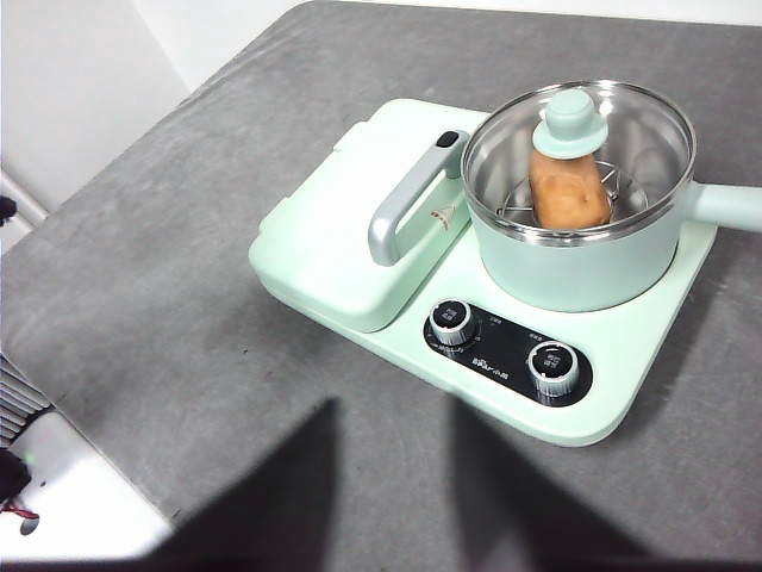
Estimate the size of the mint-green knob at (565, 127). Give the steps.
True span ≈ 4.1 cm
Opposite edges: (549, 103), (584, 154)
Span in the image = sqrt((584 - 549)^2 + (154 - 103)^2) = 62 px
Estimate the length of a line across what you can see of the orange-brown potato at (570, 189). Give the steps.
True span ≈ 5.0 cm
Opposite edges: (531, 189), (604, 189)
Span in the image = 604 - 531 = 73 px
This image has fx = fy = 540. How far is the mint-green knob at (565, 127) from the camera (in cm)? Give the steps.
Depth = focal length * true span / span in the image = 540 * 4.1 / 62 = 35.7 cm
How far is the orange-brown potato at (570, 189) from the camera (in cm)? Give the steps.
Depth = focal length * true span / span in the image = 540 * 5.0 / 73 = 37.0 cm
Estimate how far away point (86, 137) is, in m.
1.437
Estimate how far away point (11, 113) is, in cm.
127.5
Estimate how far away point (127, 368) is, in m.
0.578
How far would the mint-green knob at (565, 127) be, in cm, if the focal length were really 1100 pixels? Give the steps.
Depth = focal length * true span / span in the image = 1100 * 4.1 / 62 = 72.7 cm
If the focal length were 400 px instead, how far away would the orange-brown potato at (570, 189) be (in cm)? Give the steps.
Depth = focal length * true span / span in the image = 400 * 5.0 / 73 = 27.4 cm
